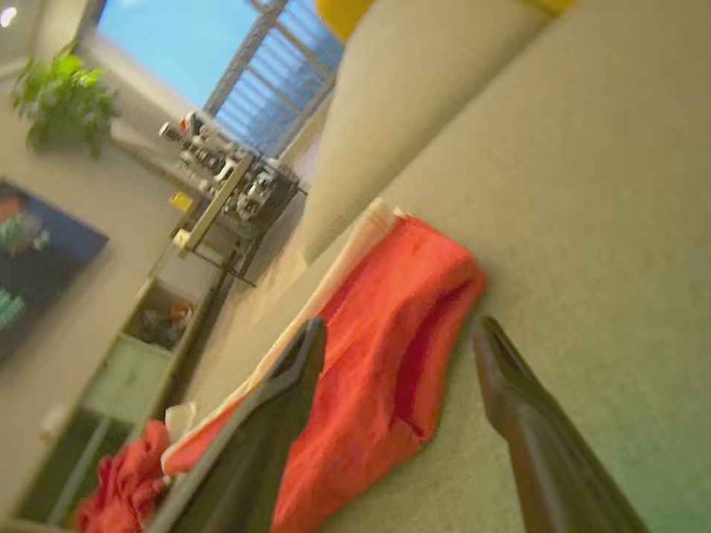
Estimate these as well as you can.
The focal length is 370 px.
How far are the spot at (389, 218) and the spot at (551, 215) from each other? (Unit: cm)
12.6 centimetres.
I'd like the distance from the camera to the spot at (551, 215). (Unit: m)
0.180 metres.
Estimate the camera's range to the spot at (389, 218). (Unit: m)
0.282 metres.
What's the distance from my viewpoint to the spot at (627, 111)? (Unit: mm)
177 millimetres.
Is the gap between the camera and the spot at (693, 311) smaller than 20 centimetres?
Yes.
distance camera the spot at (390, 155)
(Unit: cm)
59.5 centimetres.
